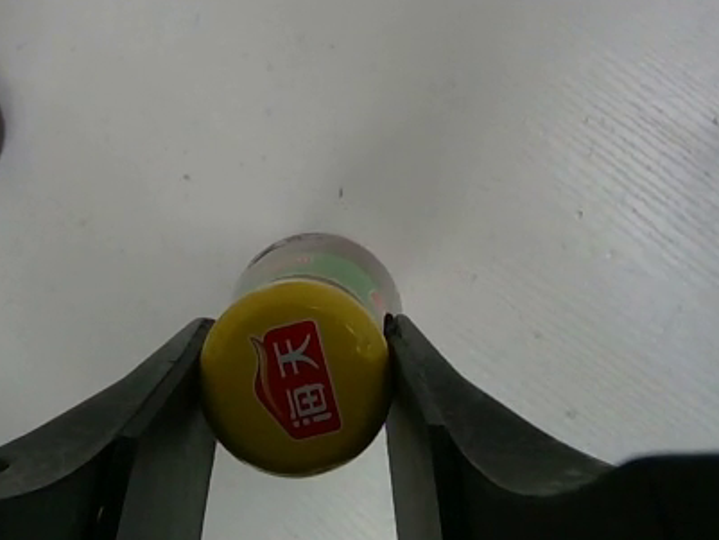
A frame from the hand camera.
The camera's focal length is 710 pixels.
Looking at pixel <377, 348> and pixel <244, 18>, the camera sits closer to pixel <377, 348>.
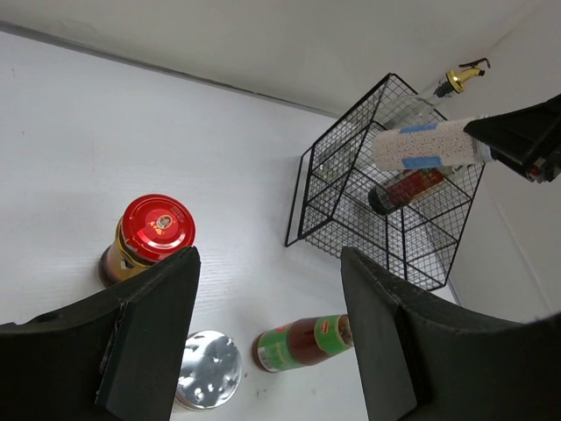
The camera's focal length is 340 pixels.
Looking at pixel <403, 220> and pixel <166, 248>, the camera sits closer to pixel <166, 248>.
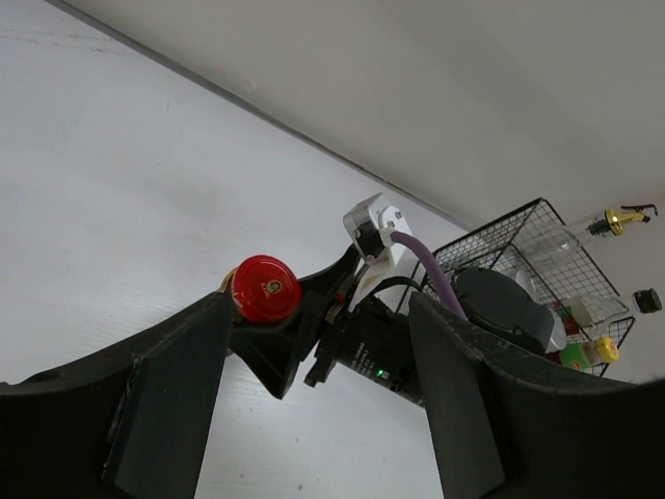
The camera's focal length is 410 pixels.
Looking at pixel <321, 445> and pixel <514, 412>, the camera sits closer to pixel <514, 412>.
